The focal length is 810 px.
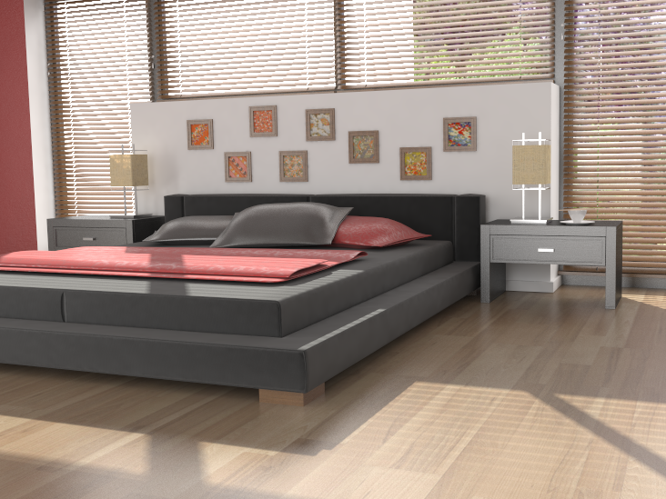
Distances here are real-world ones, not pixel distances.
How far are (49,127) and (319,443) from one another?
4896 mm

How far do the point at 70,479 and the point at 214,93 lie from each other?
4.05 metres

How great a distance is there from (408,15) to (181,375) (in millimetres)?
3179

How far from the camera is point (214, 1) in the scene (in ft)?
18.5

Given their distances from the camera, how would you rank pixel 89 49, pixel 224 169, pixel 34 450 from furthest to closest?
1. pixel 89 49
2. pixel 224 169
3. pixel 34 450

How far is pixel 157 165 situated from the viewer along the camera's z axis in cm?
564

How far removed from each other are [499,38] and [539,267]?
4.65 feet

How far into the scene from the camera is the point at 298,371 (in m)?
2.53

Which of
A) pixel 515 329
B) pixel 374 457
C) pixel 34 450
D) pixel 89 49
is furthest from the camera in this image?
pixel 89 49

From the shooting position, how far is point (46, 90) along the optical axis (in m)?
6.34

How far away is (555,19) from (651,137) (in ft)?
2.97

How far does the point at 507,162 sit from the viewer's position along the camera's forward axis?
4630 millimetres

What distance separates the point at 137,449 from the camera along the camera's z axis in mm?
2233

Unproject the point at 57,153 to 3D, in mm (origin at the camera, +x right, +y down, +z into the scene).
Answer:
(-2124, -747, 6346)

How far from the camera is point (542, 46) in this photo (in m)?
4.75

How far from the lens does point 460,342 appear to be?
3.41 m

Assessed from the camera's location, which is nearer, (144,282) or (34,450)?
(34,450)

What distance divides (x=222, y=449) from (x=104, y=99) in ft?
14.7

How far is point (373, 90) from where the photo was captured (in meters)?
5.20

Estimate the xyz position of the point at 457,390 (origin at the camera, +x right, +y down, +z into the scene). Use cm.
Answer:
(42, 47, 270)

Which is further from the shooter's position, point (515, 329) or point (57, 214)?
point (57, 214)

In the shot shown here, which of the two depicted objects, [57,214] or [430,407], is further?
[57,214]

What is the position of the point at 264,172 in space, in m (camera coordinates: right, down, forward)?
(-0.45, -0.51, 5.30)
